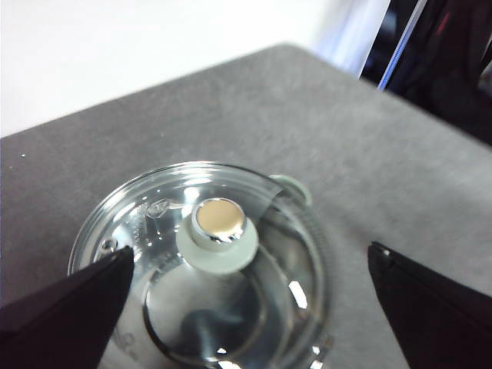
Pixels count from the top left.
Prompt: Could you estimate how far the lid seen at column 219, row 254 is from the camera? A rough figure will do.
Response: 29 cm

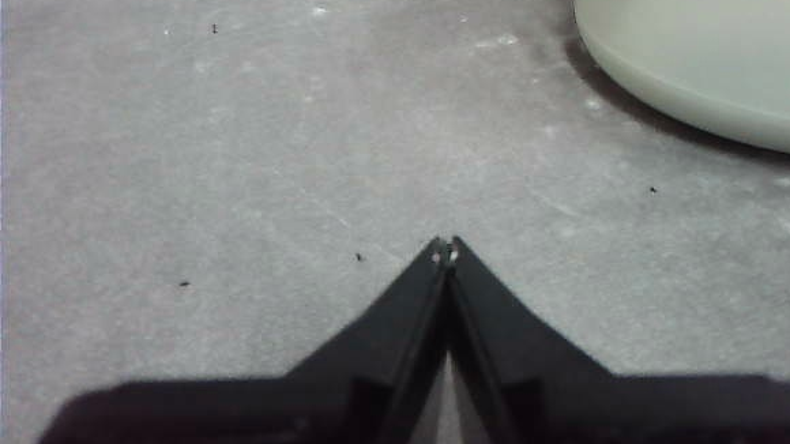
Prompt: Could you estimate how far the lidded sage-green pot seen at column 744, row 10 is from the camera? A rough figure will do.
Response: 27 cm

